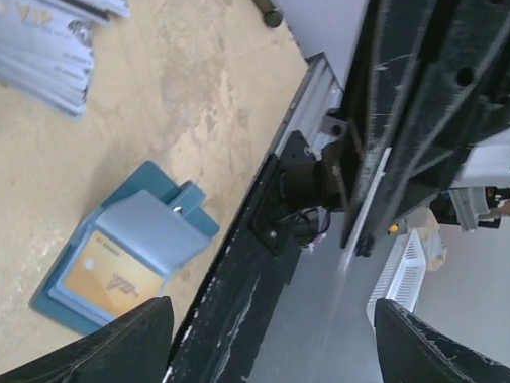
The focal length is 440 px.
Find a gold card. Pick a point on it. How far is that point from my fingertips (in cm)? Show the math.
Where the fingertips would meet: at (271, 305), depth ≈ 14.8 cm
Gold card: at (113, 281), depth ≈ 37.6 cm
Ahead = object depth - fingertip depth = 37.6 - 14.8 = 22.8 cm
Right of the fingertips ≈ -14.9 cm
Down from the fingertips ≈ 1.7 cm
Straight-line distance = sqrt(ahead^2 + right^2 + down^2) = sqrt(22.8^2 + (-14.9)^2 + 1.7^2) = 27.3 cm
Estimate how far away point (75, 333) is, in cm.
35.4
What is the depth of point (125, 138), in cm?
41.5
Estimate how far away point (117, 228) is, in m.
0.38
